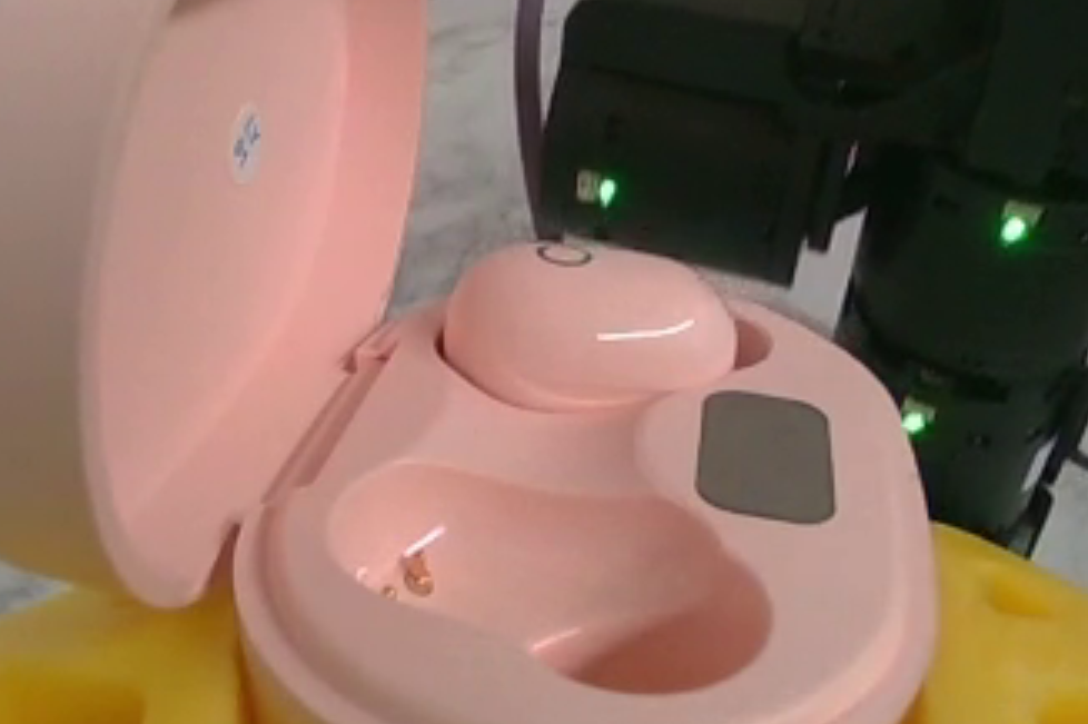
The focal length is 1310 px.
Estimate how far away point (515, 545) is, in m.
0.078
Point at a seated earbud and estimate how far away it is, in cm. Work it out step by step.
Location: (582, 325)
Edge pixels: (445, 326), (732, 326)
Apparent span = 732 - 445 = 287 px
True span ~ 2.1 cm
Depth = focal length * true span / apparent span = 1310 * 2.1 / 287 = 9.6 cm
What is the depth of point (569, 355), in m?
0.091
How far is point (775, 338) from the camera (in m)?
0.099
